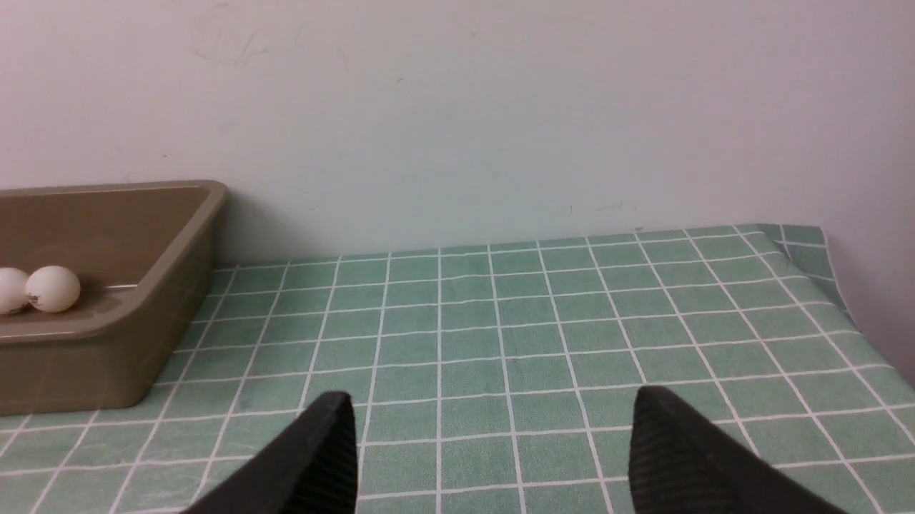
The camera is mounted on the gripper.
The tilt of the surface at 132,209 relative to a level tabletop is 85 degrees.
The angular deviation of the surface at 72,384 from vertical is 16 degrees.
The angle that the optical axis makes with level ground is 29 degrees.
